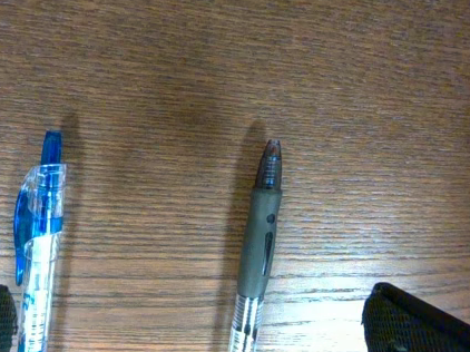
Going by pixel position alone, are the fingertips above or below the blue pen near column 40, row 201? Below
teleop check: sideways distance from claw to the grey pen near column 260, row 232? Right by 2.3 centimeters
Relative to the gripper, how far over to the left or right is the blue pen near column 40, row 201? Left by 4.9 centimeters
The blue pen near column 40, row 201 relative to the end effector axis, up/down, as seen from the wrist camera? Up by 1.3 centimeters
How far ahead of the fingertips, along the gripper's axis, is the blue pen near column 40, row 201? 3.0 centimeters
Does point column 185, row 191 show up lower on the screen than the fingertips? No
